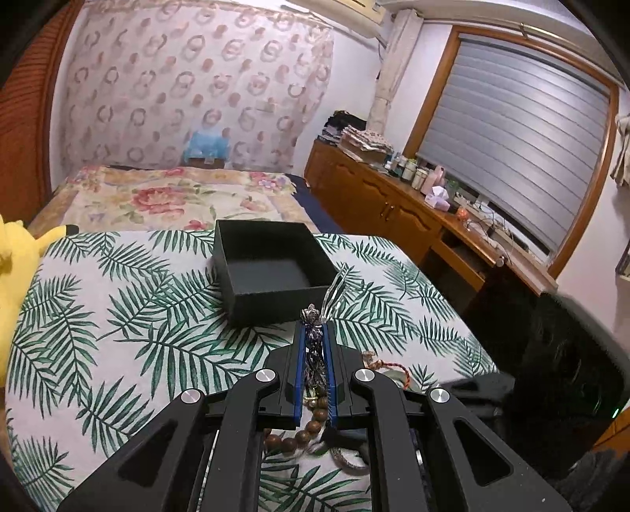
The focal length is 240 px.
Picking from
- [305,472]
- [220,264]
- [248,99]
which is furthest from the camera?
[248,99]

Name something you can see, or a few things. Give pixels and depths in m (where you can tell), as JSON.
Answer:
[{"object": "table", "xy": [118, 315], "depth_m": 0.192}, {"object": "bed", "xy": [165, 197], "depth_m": 0.918}, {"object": "window", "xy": [512, 158]}, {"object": "curtain", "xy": [189, 91], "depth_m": 1.308}, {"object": "box", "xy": [272, 272], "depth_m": 0.333}]

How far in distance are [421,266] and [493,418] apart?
1386 millimetres

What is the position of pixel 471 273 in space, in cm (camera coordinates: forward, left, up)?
(106.3, -81.1, -2.9)

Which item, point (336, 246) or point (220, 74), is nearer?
point (336, 246)

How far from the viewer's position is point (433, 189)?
1308mm

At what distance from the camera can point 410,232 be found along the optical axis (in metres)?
1.375

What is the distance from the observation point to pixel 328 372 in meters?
0.084

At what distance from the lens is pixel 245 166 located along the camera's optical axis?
6.404ft

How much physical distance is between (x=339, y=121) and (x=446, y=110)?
95.4cm

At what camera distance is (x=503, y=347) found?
638mm

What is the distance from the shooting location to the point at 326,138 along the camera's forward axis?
6.671 ft

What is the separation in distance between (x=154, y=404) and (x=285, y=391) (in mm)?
162

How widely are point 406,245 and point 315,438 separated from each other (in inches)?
54.31

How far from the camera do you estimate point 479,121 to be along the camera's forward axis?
1.226m

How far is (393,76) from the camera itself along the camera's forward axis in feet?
5.172

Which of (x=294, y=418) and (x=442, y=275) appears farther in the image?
(x=442, y=275)

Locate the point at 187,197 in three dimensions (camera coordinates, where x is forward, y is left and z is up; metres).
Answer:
(0.974, 0.585, 0.326)
